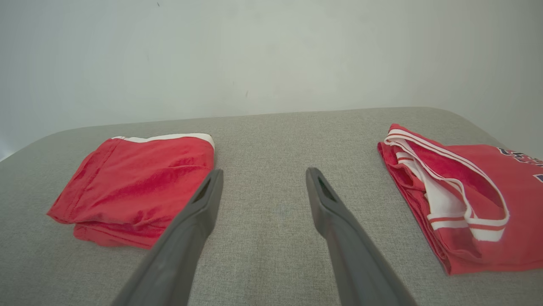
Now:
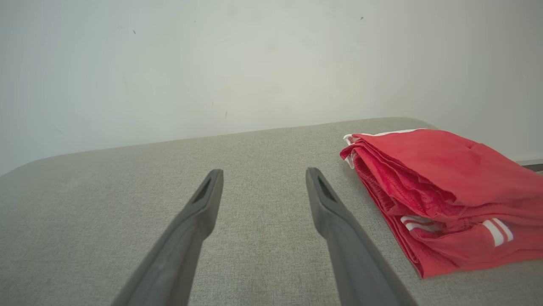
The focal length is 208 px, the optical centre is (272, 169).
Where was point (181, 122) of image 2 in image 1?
[201, 100]
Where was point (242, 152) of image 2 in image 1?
[264, 134]
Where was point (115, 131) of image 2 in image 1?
[136, 106]
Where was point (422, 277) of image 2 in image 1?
[449, 273]
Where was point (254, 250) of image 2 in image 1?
[277, 232]
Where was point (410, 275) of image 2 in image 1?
[436, 270]
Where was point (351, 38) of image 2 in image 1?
[386, 18]
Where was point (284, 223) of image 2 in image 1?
[308, 208]
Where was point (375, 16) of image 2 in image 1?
out of view
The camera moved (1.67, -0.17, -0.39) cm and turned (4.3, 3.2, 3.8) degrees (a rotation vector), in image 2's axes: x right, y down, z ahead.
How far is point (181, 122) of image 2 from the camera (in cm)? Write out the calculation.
Match in image 1: (201, 100)
Lens distortion: small
Without the rotation = (201, 100) rotated by (-4.3, -3.2, -3.8) degrees = (185, 121)
Disparity in x = 185 − 181 = 4 px, too small to triangulate
Depth by eye ≈ 64.1 cm
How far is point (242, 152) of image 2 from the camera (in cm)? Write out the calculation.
Match in image 1: (264, 134)
Lens distortion: small
Without the rotation = (264, 134) rotated by (-4.3, -3.2, -3.8) degrees = (251, 151)
Disparity in x = 251 − 242 = 9 px, too small to triangulate
Depth by eye ≈ 37.8 cm
